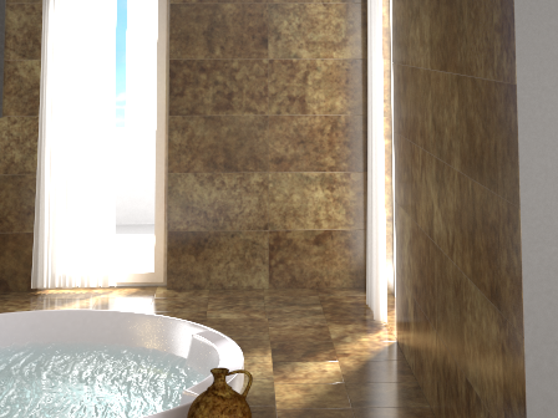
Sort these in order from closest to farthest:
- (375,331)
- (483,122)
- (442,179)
(483,122) < (442,179) < (375,331)

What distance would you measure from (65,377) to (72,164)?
2096mm

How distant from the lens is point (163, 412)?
429 centimetres

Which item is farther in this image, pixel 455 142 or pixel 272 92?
pixel 272 92

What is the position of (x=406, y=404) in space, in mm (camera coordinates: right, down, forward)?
(547, 802, 5032)

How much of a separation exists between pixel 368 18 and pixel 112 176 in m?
1.92

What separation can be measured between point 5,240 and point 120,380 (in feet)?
7.38

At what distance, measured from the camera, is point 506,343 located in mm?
3519

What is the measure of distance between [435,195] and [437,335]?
1.83ft

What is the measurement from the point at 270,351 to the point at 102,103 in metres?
2.28

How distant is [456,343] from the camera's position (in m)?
4.33

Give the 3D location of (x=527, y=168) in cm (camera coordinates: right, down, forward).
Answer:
(72, -12, 322)

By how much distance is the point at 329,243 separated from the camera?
713 cm

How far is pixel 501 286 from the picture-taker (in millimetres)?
3539

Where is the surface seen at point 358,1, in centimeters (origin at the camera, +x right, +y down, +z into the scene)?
(51, -130, 690)

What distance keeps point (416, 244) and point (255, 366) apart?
90 cm

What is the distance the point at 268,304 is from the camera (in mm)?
6772

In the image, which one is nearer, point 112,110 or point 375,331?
point 375,331

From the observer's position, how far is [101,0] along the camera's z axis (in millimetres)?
6816

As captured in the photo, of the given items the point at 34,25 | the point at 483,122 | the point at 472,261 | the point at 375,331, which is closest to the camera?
the point at 483,122

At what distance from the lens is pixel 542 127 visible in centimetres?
321

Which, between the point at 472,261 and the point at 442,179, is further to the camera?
the point at 442,179

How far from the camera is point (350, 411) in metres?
4.96
